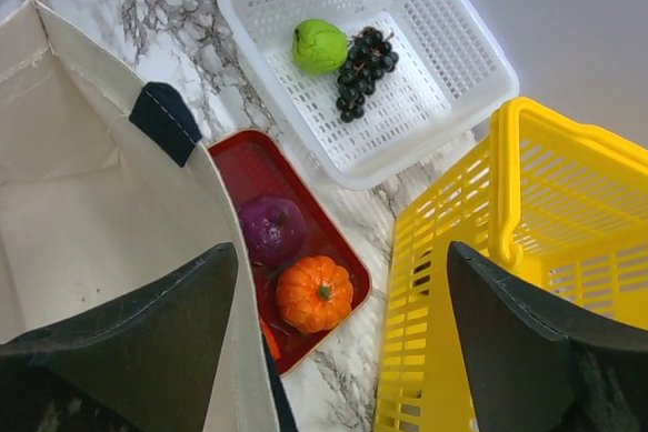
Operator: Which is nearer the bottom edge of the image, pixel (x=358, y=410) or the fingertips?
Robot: pixel (x=358, y=410)
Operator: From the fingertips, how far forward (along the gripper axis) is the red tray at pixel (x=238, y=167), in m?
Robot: approximately 0.263 meters
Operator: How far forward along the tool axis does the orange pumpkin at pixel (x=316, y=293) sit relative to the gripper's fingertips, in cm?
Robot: approximately 12.5 centimeters
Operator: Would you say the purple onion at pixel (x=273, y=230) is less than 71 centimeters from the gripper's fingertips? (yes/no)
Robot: yes
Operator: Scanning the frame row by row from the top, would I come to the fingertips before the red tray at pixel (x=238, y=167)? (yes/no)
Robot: no
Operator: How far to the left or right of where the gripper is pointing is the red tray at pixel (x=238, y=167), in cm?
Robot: 12.6 centimeters left
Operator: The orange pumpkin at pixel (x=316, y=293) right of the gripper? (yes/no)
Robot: no
